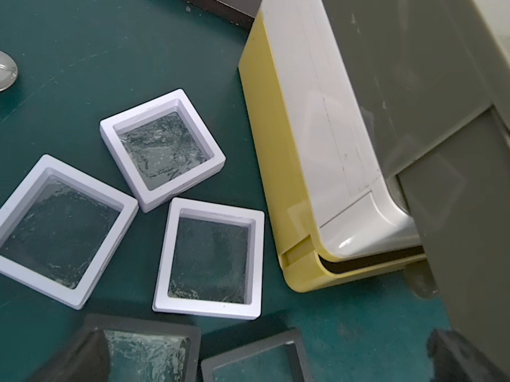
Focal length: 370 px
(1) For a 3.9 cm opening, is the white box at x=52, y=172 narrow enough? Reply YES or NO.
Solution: NO.
